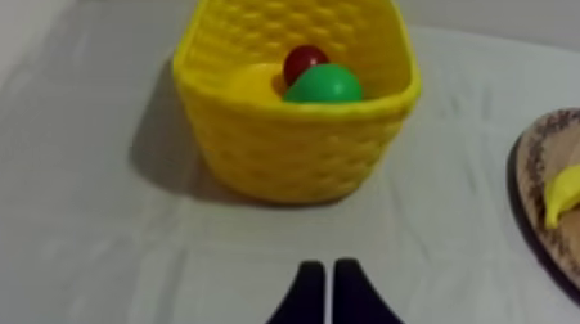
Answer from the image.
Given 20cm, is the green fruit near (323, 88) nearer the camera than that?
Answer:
No.
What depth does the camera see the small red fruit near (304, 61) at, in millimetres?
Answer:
Estimated at 482mm.
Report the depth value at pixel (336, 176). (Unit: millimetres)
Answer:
About 379mm.
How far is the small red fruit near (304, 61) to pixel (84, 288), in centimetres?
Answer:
Roughly 29.3cm.
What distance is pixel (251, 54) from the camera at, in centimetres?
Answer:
52.3cm from the camera.
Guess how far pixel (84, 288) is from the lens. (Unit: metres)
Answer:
Depth: 0.330m.
